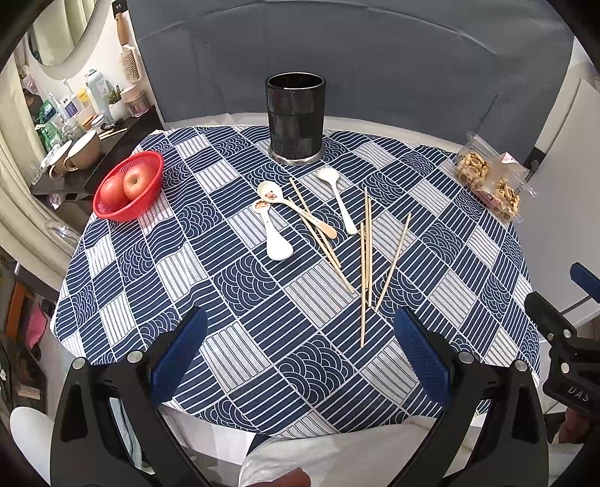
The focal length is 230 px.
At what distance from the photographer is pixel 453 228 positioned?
1.168 feet

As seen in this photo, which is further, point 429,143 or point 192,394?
point 429,143

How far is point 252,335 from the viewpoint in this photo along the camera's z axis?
27.1cm

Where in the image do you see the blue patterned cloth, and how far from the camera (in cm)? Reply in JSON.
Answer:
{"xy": [240, 360], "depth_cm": 25.4}

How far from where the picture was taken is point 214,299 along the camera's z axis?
0.961 ft

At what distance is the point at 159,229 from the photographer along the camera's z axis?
350mm

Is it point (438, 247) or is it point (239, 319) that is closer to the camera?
point (239, 319)

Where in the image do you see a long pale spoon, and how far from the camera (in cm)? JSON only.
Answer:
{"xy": [296, 208], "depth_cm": 35.8}

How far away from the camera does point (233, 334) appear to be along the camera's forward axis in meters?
0.271

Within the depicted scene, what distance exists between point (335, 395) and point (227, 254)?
245 mm

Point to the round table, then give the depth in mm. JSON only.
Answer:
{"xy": [375, 129], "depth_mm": 503}

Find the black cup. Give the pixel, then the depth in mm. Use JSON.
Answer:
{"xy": [295, 118], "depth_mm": 344}

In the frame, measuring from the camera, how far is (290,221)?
1.179ft

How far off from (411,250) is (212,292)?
0.305 metres

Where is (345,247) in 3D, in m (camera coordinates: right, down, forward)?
(0.069, 0.006, 0.335)

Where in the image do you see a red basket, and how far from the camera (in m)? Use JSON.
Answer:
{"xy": [113, 214], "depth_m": 0.303}

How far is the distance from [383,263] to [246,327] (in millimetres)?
212

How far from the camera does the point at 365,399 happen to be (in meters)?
0.227

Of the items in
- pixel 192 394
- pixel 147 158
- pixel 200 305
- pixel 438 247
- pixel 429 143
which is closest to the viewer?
pixel 192 394

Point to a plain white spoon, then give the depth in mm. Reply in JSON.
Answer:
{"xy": [339, 200], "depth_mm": 375}

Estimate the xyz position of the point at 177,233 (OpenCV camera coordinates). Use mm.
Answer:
(-204, -17, 348)

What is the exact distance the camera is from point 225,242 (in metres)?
0.340

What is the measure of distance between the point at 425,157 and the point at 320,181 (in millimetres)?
276
